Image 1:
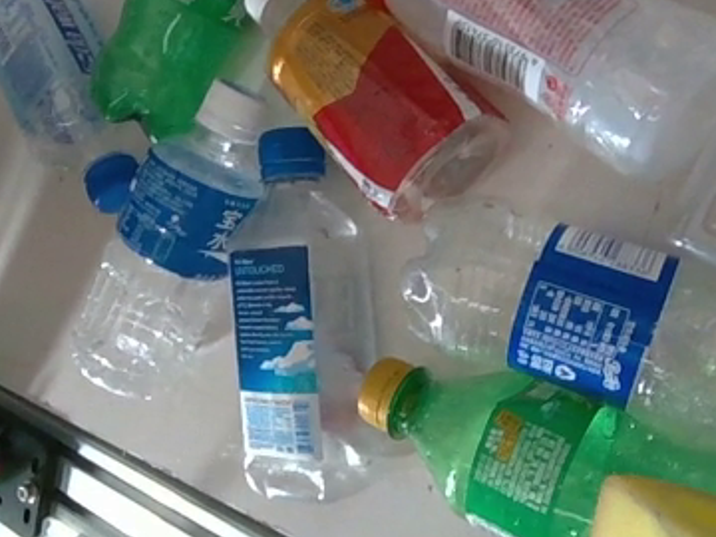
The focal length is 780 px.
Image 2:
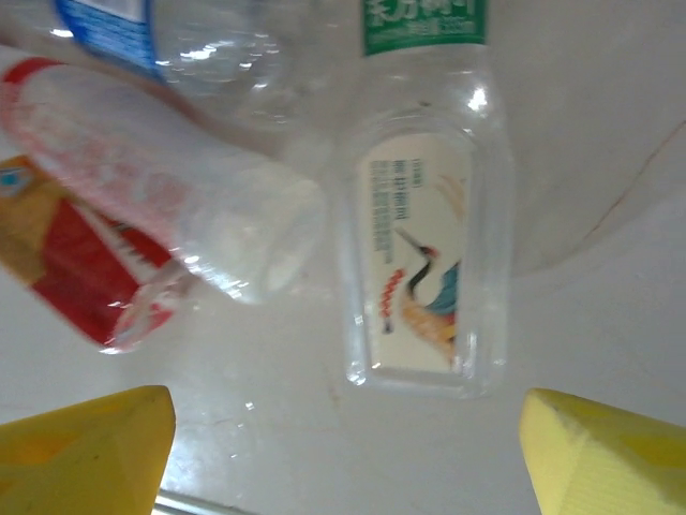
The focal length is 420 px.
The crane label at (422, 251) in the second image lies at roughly 12.9 centimeters from the camera.
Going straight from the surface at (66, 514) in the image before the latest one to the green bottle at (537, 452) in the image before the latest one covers 33.6 centimeters.
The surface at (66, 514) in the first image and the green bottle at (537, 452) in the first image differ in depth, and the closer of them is the green bottle at (537, 452) in the first image.
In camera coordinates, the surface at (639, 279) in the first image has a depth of 26.2 centimeters.
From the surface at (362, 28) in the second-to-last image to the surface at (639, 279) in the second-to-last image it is 14.3 centimeters.
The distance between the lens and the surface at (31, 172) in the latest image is 18.8 centimeters.
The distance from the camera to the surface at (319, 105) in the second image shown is 18.0 centimeters.
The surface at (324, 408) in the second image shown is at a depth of 24.4 centimeters.
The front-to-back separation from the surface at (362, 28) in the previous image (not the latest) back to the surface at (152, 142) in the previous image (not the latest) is 8.7 centimeters.
